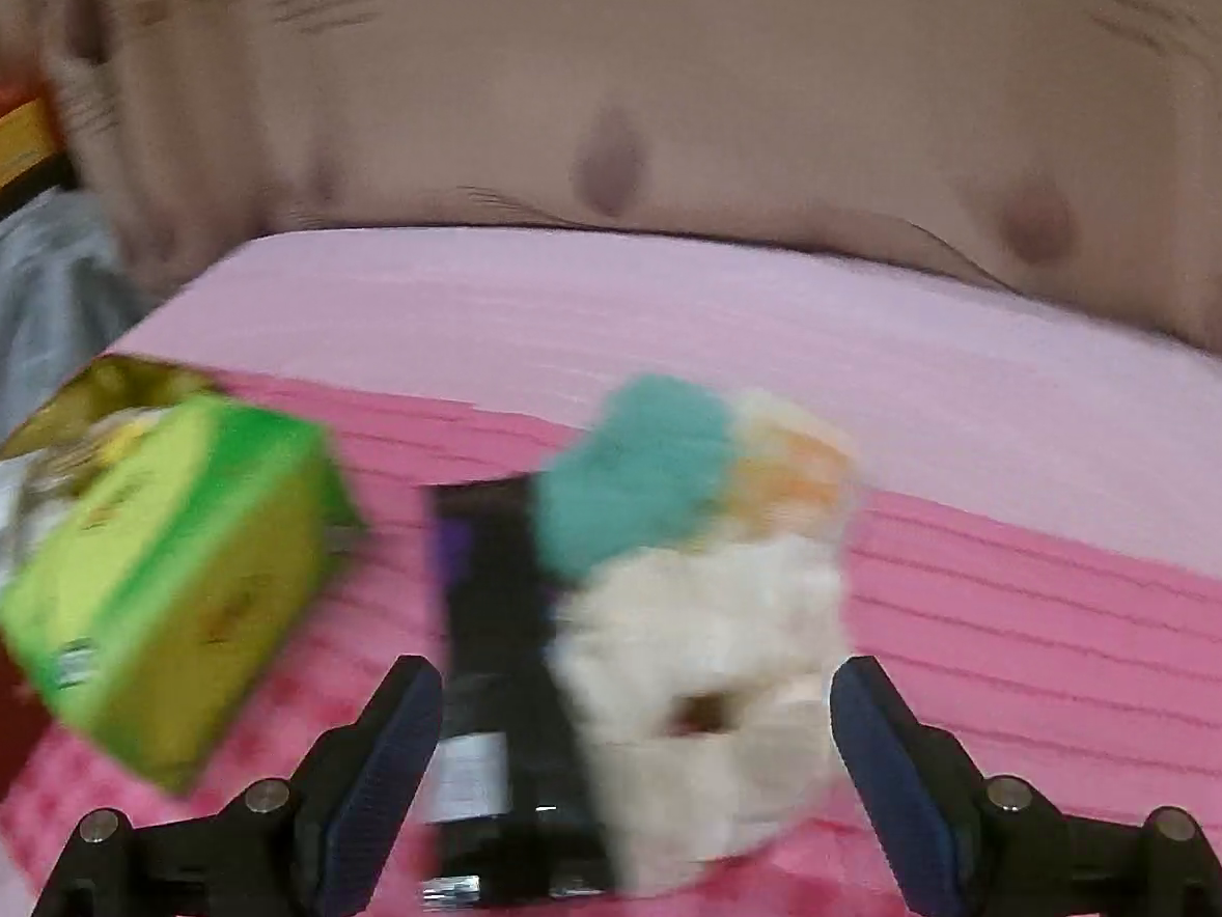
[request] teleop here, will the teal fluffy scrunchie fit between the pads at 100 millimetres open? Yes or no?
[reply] Yes.
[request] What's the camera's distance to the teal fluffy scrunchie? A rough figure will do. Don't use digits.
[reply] One hundred eighty-six millimetres.
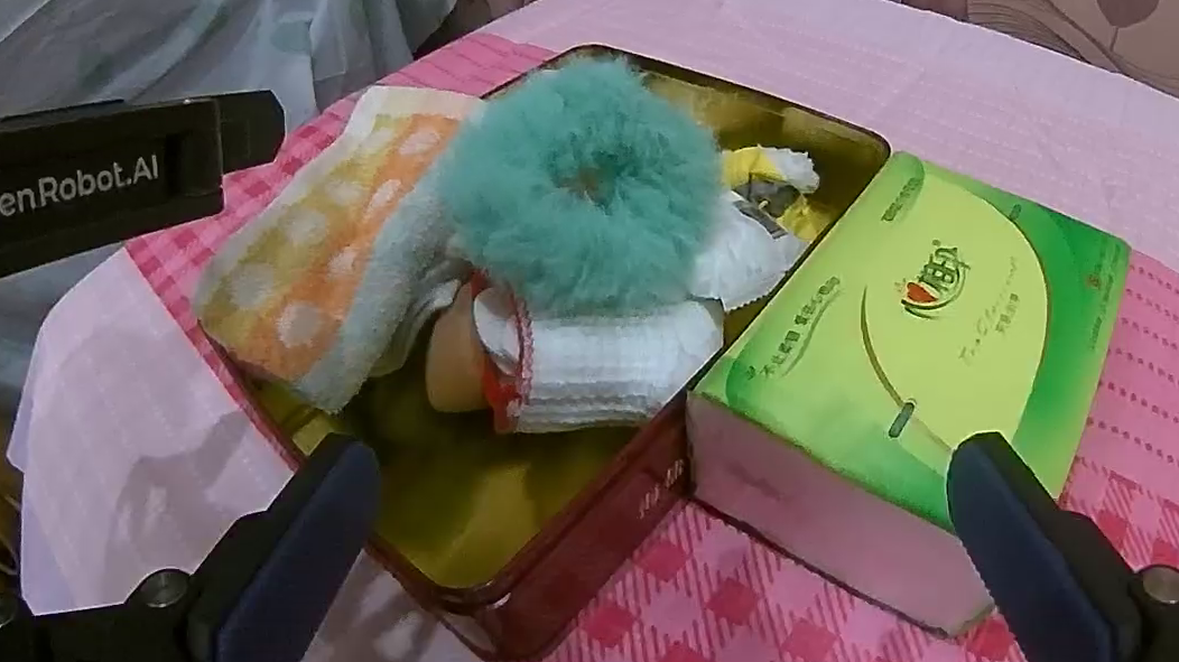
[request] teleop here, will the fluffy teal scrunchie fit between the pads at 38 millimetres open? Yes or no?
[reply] No.
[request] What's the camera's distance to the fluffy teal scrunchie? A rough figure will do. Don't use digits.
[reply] One hundred ninety-five millimetres.
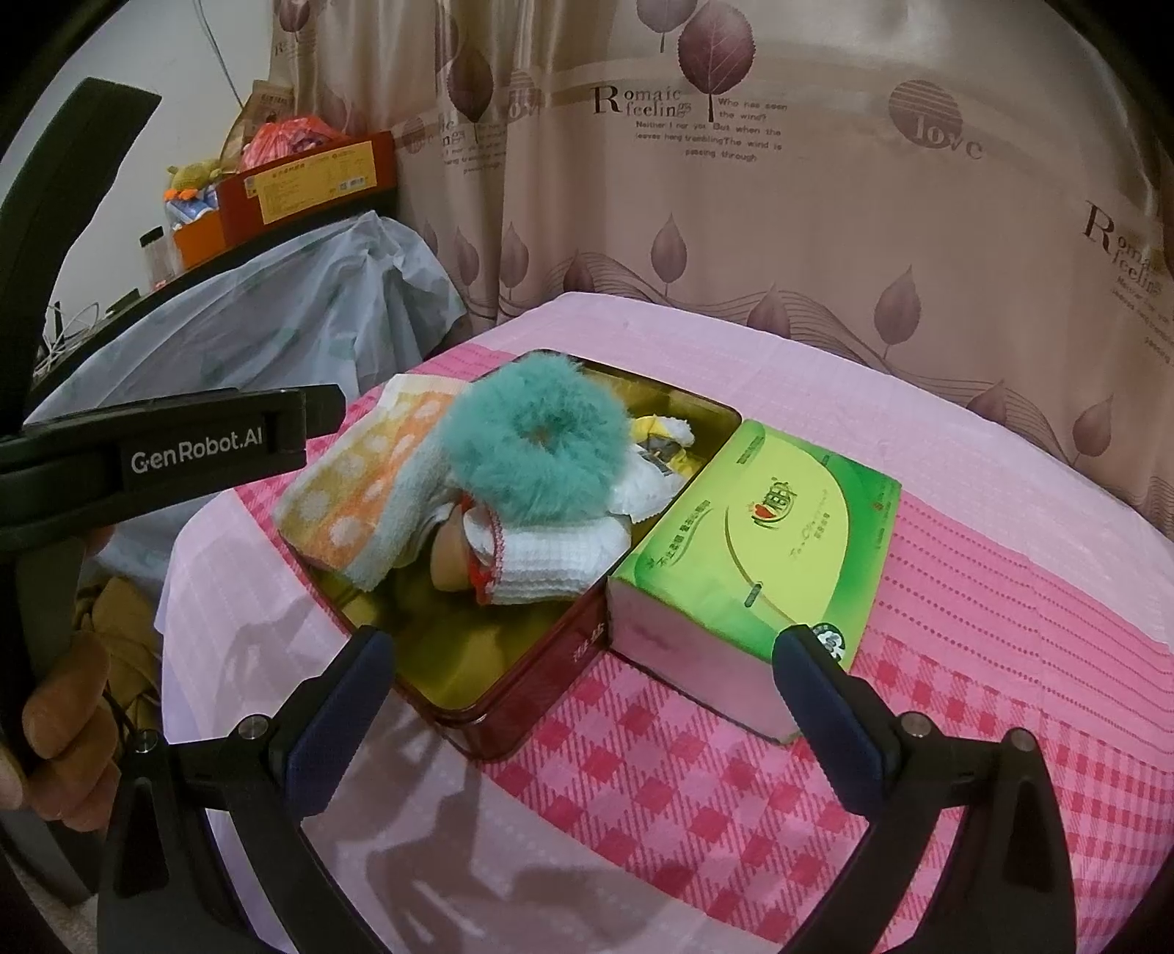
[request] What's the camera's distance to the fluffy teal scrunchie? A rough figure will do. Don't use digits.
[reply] One hundred eighty-nine millimetres.
